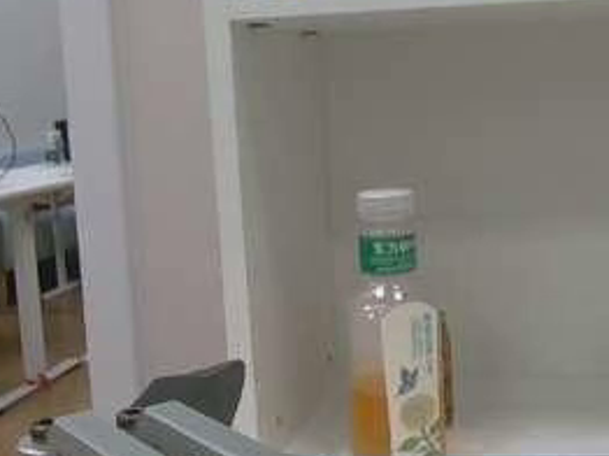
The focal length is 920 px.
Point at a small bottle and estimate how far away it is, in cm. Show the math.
Pixel: (400, 401)
Edges: (352, 323), (440, 322)
Size in the image = sqrt((440 - 352)^2 + (323 - 322)^2) = 88 px
Physical size ≈ 6.2 cm
Distance = focal length * physical size / size in the image = 920 * 6.2 / 88 = 64.8 cm
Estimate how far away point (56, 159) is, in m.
4.280
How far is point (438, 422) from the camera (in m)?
0.658
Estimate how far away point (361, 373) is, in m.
0.647
